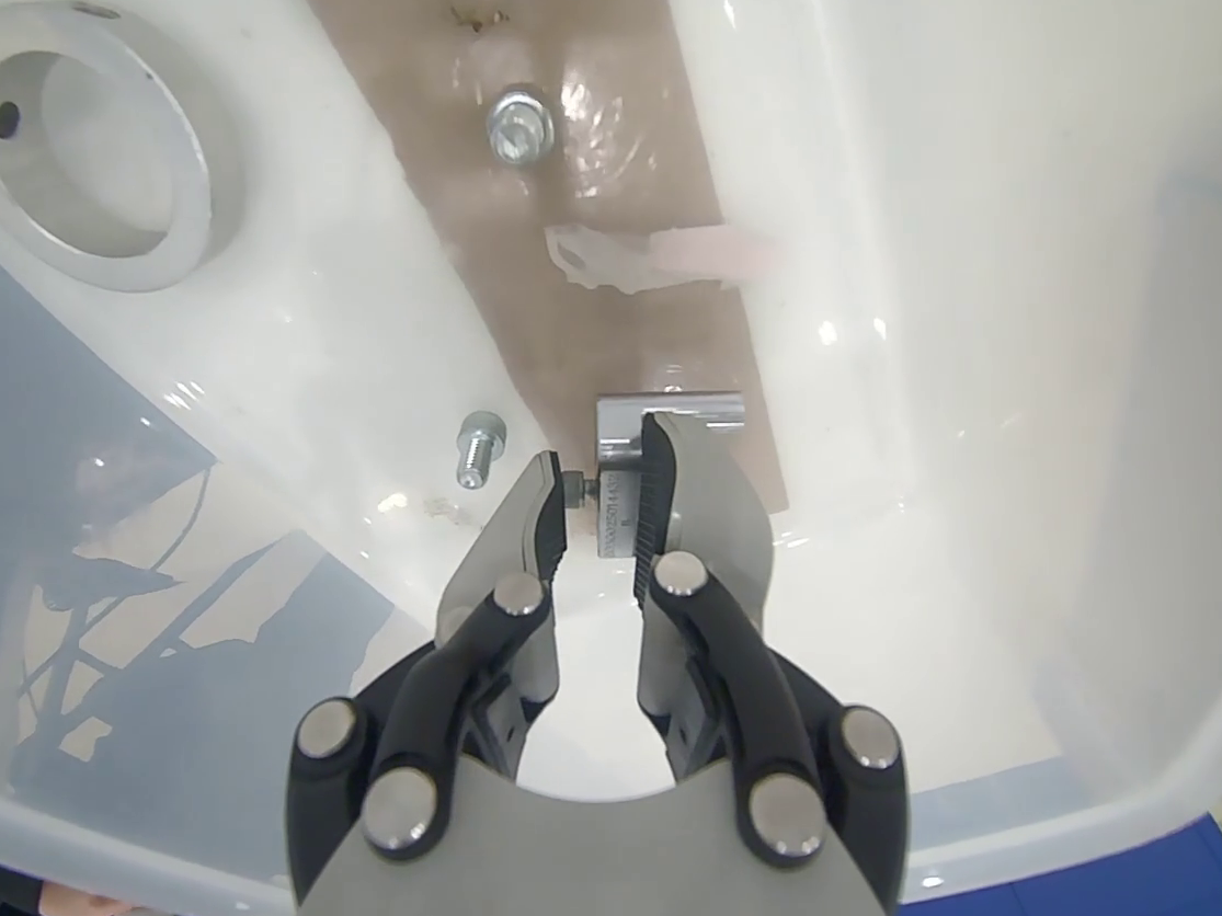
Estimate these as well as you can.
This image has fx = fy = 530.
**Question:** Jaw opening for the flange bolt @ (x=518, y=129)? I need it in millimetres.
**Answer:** 13 mm

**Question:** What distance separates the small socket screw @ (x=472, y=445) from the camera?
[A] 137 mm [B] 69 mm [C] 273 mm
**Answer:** [A] 137 mm

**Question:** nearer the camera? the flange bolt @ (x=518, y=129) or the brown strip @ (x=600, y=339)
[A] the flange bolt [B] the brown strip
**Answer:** [A] the flange bolt

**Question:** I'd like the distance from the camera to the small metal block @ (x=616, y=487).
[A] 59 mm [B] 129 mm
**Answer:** [B] 129 mm

